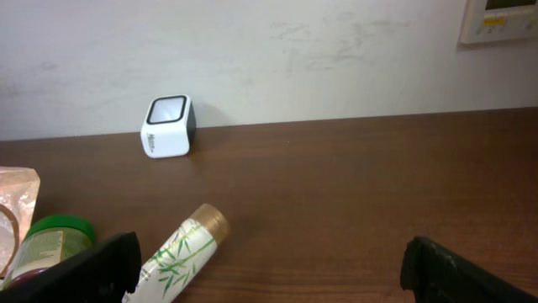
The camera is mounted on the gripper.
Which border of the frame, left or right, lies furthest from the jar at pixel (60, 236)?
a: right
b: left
a: right
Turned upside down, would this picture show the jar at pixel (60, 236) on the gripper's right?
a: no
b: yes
b: yes
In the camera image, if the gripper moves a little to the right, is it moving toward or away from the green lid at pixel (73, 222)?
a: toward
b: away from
b: away from
